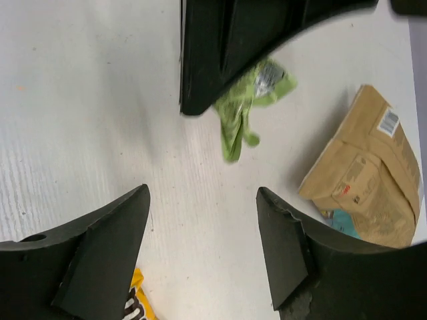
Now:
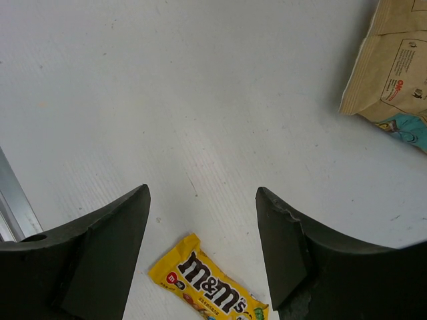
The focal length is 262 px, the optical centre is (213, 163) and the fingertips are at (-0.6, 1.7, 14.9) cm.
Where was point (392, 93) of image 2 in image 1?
[340, 193]
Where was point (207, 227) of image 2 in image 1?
[152, 264]
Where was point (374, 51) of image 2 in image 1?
[336, 153]
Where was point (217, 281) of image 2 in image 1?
out of view
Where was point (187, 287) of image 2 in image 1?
out of view
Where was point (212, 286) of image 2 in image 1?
out of view
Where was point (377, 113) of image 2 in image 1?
[324, 203]
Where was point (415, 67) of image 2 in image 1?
[360, 179]
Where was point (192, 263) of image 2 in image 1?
[129, 300]
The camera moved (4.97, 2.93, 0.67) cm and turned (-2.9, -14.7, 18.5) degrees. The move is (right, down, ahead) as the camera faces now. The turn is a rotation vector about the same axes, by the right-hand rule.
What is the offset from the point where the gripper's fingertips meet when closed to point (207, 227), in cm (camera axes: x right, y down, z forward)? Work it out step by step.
In image 1: (152, 264)
Lens distortion: small
Corrected for the turn = (152, 264) rotated by (2.9, 14.7, -18.5) degrees = (252, 251)
Shift in x = 252 - 207 = 45 px
Pixels from centre = 252 - 213 = 39 px
Depth = (focal length · move right - pixels from centre · move ahead) / shift = (262 · 4.97 - 39 · 0.67) / 45 = (1302.14 - 26.13) / 45 = 1276.01 / 45 = 28.4 cm
Right of the camera = (x - centre x) · depth / focal length = (207 - 213) · 28.4 / 262 = -0.7 cm
Down from the camera = (y - centre y) · depth / focal length = (227 - 163) · 28.4 / 262 = 6.9 cm
Offset = (right, down, depth) - fingertips = (-0.7, 6.9, 28.4) - (-0.6, 1.7, 14.9) = (-0.1, 5.2, 13.5) cm
Is that point where the fingertips would close? no
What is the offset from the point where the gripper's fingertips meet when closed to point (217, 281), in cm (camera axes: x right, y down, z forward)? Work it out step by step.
In image 1: out of view, so can't triangulate
Estimated depth ≈ 26.1 cm
Right of the camera = (x - centre x) · depth / focal length = (217 - 213) · 26.1 / 262 = 0.4 cm
Down from the camera = (y - centre y) · depth / focal length = (281 - 163) · 26.1 / 262 = 11.8 cm
Offset = (right, down, depth) - fingertips = (0.4, 11.8, 26.1) - (-0.6, 1.7, 14.9) = (1.0, 10.1, 11.2) cm
Is that point where the fingertips would close? no
